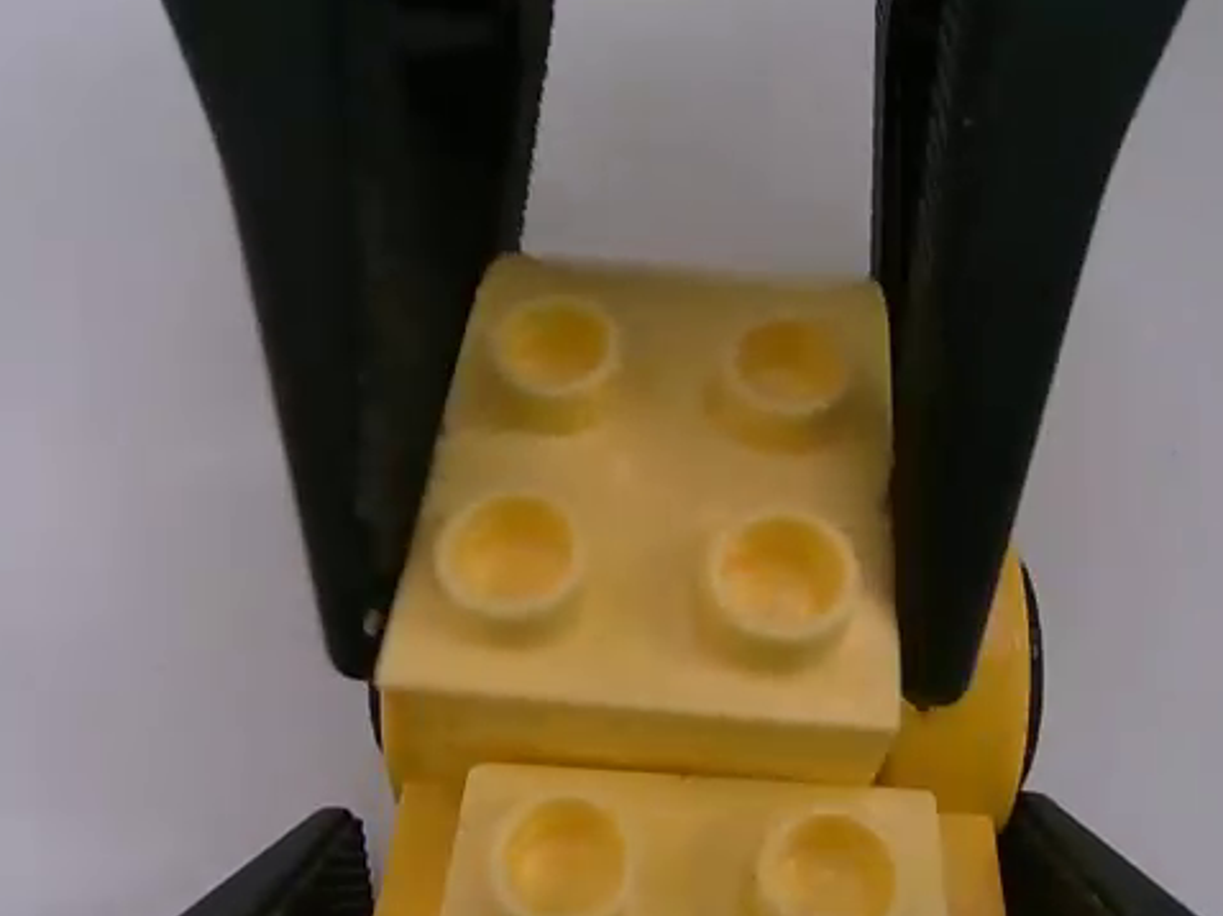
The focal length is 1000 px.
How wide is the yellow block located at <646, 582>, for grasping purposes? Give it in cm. 3.1 centimeters
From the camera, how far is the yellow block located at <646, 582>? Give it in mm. 66 millimeters
